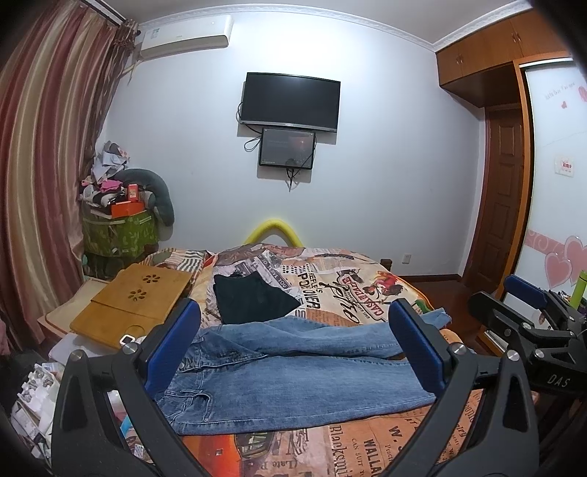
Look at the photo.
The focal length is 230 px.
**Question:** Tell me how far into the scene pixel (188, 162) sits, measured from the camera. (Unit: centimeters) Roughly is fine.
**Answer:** 158

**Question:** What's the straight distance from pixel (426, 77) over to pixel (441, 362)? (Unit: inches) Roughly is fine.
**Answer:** 98

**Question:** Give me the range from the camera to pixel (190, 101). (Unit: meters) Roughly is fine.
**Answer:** 1.44

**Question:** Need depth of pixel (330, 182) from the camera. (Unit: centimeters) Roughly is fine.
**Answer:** 174

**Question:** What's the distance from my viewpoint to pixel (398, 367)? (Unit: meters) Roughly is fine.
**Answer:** 0.41

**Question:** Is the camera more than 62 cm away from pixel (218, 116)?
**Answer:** Yes

